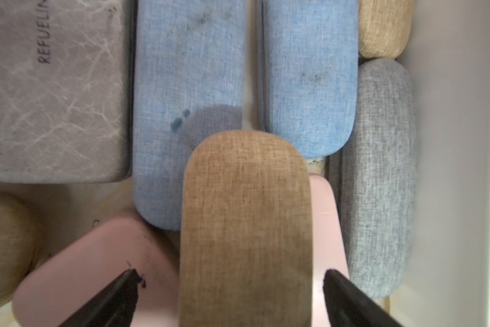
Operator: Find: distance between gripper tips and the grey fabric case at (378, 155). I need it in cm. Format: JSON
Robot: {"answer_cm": 11.9}
